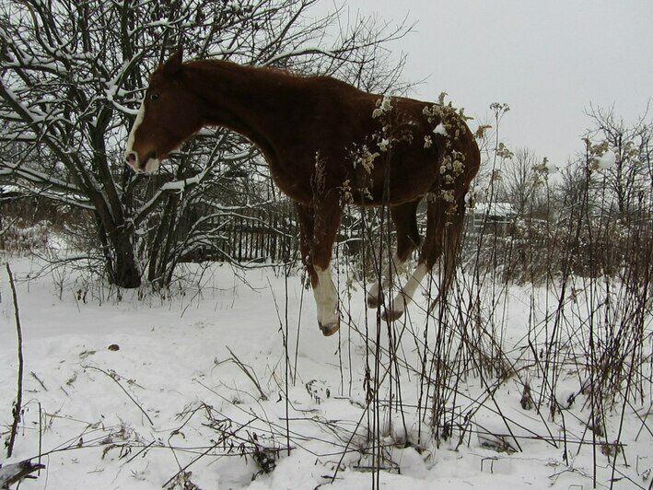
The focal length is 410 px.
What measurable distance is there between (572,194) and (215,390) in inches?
83.5

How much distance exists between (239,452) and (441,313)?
96 centimetres

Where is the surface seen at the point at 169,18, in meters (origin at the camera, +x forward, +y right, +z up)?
(4.72, -1.80, 2.59)

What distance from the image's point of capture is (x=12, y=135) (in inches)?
173

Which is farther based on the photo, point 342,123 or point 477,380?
point 342,123

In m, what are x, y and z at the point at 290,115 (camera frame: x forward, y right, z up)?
(2.73, -0.24, 0.86)

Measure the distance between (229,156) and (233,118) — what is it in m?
2.15

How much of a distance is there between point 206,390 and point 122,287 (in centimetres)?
316

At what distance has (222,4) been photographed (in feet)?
15.3

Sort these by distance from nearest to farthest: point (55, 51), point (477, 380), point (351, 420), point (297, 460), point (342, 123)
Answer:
point (297, 460), point (351, 420), point (477, 380), point (342, 123), point (55, 51)

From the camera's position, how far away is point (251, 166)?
18.0ft

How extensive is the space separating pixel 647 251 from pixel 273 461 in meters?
1.76

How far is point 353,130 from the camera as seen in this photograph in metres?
2.71

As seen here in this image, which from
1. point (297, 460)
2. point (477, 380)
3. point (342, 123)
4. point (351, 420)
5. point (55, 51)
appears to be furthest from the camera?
point (55, 51)

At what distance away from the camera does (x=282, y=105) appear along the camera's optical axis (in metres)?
2.73

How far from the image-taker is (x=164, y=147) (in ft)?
8.91

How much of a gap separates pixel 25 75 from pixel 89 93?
0.63 m

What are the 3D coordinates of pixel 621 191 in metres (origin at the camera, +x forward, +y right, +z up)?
(1.91, 1.37, 0.25)

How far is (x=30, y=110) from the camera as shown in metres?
4.13

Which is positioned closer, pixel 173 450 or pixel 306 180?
pixel 173 450

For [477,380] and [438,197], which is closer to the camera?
[438,197]

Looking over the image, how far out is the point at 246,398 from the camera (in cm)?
206

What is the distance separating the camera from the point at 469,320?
2100mm
